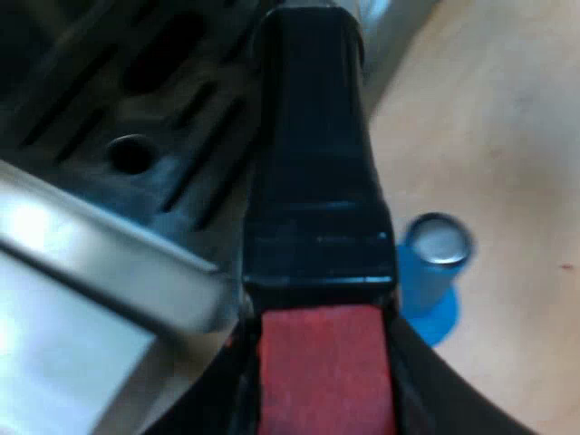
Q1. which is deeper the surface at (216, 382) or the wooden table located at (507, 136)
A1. wooden table located at (507, 136)

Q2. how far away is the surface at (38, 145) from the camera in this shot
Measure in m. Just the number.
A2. 0.222

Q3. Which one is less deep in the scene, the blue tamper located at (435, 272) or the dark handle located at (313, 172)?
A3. dark handle

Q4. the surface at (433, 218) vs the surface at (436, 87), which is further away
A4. surface at (436, 87)

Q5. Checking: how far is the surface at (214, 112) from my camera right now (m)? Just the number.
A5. 0.235

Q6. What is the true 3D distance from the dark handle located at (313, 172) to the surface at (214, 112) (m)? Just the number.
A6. 0.147

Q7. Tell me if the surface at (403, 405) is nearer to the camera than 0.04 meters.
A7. No

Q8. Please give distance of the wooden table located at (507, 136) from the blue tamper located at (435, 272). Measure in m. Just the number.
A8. 0.148

